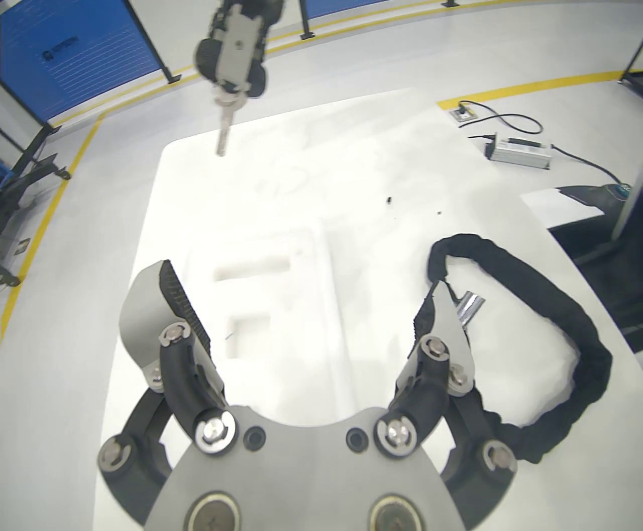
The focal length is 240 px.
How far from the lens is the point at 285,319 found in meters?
0.264

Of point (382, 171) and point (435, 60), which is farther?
point (435, 60)

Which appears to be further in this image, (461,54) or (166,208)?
(461,54)

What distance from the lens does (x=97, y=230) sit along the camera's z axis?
1423 millimetres

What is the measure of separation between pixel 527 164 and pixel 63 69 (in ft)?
12.728

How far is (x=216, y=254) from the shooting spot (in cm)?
32.1

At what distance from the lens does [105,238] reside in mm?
1369

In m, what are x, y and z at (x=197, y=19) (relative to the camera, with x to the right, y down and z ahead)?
(-1.043, -2.356, 2.074)

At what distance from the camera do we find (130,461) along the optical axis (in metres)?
0.061

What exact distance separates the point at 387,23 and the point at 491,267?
3.032m

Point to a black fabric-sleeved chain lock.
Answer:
[595,359]

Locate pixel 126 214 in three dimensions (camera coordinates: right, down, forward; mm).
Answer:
(-1116, -339, 1439)

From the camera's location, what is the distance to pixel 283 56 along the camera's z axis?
2.143 m

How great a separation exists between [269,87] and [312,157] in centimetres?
194.1

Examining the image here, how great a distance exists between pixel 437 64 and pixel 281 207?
6.996 ft

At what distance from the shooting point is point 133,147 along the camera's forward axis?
1839mm

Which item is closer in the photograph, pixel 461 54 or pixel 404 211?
pixel 404 211

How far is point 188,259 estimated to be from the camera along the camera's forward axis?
0.321m
